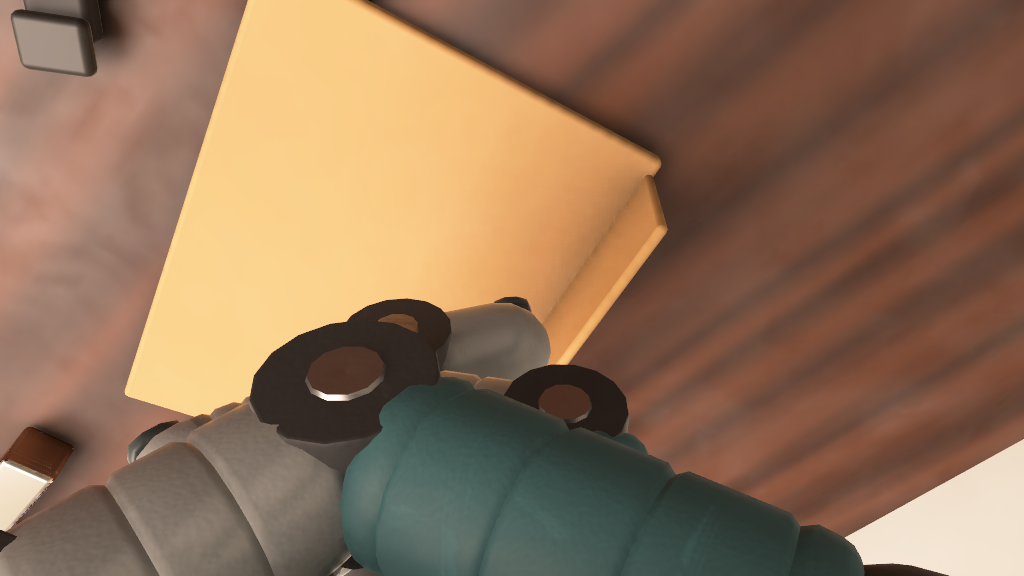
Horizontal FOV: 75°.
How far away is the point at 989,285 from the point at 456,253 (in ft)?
0.62

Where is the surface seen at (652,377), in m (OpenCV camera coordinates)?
(0.053, 0.034, 0.252)

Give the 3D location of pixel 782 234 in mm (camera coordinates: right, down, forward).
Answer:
(89, -18, 220)

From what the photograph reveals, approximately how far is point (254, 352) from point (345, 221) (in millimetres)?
61

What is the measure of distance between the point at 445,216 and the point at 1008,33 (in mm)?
168

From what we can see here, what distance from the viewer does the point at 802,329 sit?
0.24 meters

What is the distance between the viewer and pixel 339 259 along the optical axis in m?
0.21

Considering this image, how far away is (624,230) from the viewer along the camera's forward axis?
0.626ft

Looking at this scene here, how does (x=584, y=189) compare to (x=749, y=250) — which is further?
(x=749, y=250)

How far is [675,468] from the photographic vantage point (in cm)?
28.1

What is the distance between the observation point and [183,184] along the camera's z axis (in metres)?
0.20

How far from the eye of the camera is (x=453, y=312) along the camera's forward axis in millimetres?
129

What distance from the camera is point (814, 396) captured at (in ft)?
0.86

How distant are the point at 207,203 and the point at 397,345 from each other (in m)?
0.15

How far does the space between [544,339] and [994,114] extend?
0.553ft

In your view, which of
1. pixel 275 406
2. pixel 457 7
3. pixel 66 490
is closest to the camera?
pixel 275 406

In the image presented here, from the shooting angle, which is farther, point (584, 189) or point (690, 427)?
point (690, 427)

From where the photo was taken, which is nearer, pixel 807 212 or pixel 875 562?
pixel 807 212

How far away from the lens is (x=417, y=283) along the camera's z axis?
8.47 inches

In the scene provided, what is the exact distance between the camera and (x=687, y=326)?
0.24 m

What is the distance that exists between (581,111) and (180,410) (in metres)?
0.17

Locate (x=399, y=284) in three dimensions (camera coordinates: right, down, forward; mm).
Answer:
(-36, -1, 215)

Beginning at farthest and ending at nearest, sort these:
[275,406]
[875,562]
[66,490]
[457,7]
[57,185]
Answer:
1. [875,562]
2. [66,490]
3. [57,185]
4. [457,7]
5. [275,406]
